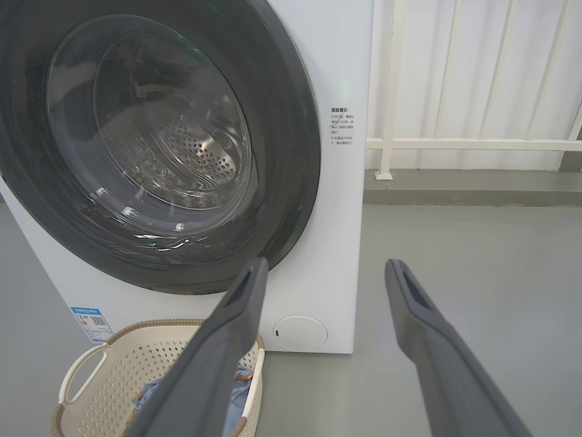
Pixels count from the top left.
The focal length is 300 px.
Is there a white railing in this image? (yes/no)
yes
